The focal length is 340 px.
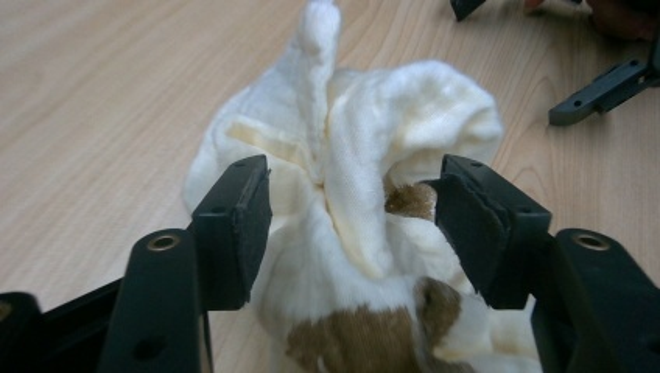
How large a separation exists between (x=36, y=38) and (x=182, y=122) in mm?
96

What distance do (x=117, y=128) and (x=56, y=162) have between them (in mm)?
27

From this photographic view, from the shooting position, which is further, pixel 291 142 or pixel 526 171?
pixel 526 171

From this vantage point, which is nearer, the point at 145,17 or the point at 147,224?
the point at 147,224

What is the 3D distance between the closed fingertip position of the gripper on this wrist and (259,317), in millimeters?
52

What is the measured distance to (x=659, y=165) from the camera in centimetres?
18.3

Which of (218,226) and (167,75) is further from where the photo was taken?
(167,75)

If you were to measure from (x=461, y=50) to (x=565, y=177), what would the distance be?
99mm

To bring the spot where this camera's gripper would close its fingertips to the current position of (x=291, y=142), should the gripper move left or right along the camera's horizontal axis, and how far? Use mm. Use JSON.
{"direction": "left", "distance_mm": 22}

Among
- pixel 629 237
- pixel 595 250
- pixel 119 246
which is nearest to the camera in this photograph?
pixel 595 250

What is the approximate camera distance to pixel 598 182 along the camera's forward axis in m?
0.171

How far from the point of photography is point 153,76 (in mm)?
171

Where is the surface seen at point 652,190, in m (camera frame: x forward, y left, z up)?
(0.173, -0.167, -0.002)

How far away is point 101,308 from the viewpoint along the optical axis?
0.198 ft

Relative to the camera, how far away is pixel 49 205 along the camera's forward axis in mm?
132

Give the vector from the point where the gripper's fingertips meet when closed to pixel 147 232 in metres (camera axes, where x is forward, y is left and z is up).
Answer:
(0.018, 0.081, -0.010)

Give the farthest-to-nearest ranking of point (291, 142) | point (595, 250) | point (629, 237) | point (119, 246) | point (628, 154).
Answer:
point (628, 154) → point (629, 237) → point (119, 246) → point (291, 142) → point (595, 250)

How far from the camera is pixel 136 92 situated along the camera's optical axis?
16.5cm

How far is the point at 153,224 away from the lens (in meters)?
0.133

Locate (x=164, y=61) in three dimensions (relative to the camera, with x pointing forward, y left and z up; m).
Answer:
(0.177, 0.087, 0.066)

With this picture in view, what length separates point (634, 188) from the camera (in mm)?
173

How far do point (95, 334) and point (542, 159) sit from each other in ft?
0.639

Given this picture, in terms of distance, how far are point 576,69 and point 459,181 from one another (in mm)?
195

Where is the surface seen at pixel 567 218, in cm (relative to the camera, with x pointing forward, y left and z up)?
(15.8, -11.2, -1.5)

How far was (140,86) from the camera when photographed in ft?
0.548

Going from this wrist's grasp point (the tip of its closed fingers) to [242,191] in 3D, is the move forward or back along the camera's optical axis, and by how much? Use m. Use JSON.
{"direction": "back", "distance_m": 0.037}

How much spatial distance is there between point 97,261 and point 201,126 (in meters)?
0.071
